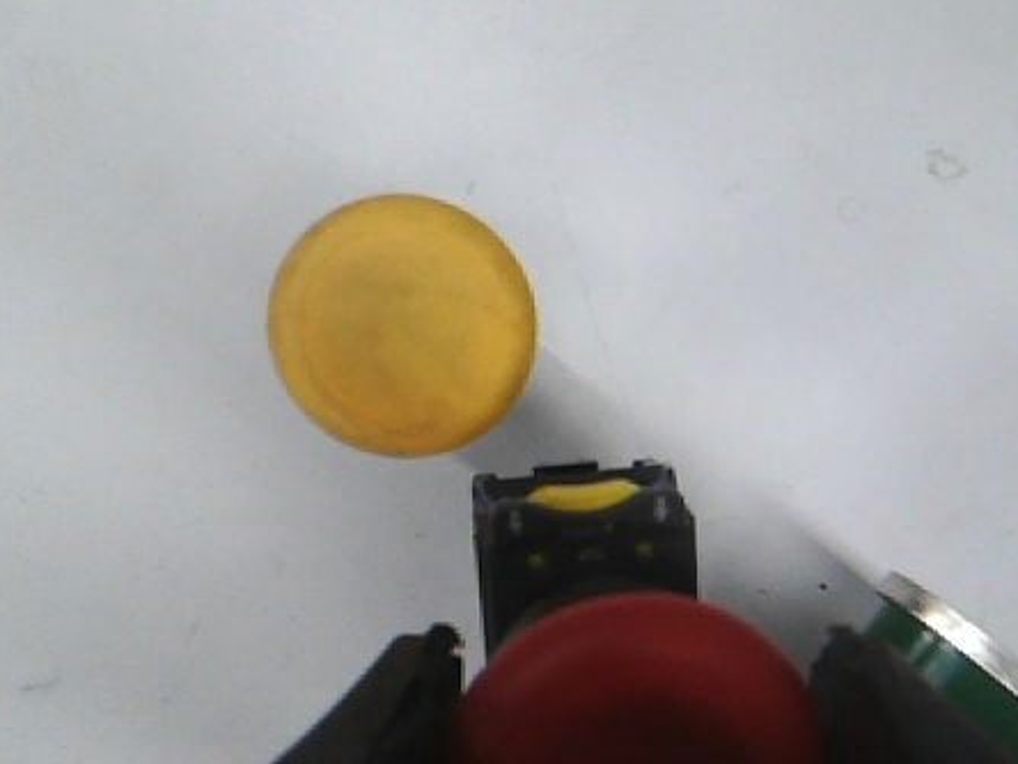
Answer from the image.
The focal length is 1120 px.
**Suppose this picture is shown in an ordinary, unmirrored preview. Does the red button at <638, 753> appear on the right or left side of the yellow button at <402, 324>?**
right

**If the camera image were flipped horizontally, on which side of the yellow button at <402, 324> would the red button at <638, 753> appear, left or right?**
left

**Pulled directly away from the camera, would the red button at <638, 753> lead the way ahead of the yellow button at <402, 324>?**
no

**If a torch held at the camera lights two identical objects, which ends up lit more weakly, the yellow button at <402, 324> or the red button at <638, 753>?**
the yellow button

